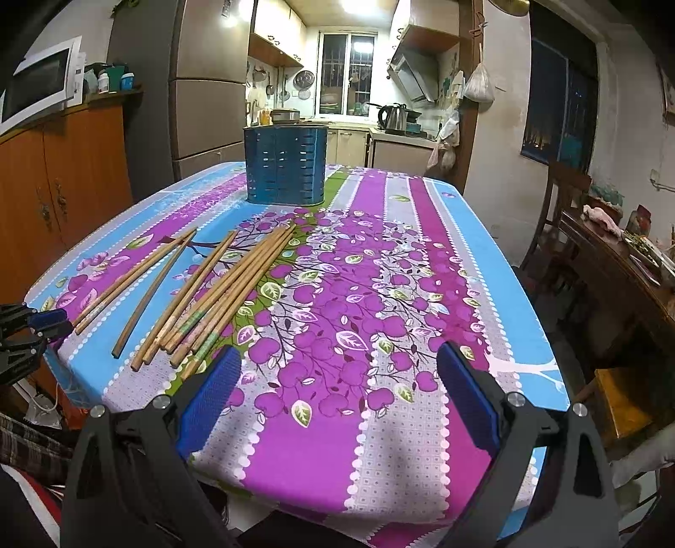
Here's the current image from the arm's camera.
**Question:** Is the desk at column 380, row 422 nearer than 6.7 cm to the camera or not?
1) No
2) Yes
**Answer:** 1) No

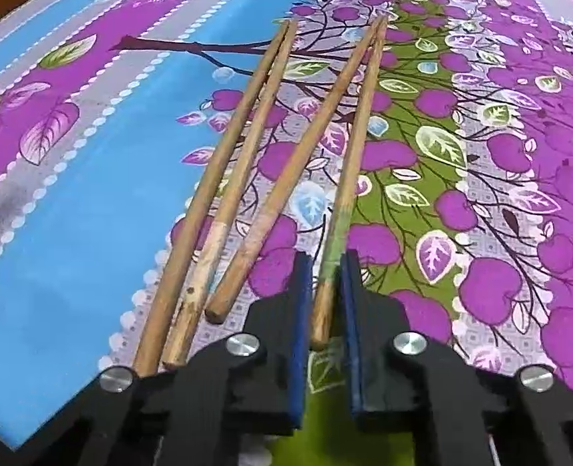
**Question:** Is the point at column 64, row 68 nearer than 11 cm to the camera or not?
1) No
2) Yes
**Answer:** 1) No

